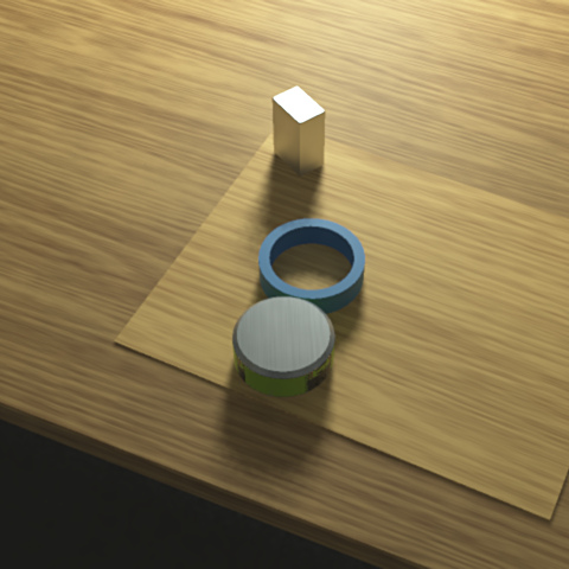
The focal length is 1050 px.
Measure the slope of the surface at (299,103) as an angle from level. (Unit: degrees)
0
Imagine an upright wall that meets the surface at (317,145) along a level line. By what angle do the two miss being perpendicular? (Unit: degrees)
90
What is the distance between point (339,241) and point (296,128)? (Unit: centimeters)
11.8
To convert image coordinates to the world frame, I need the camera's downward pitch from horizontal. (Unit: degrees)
50
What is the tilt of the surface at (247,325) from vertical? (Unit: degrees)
89
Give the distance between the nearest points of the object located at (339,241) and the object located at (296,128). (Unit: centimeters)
7.9
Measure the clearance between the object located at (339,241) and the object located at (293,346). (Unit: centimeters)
0.7
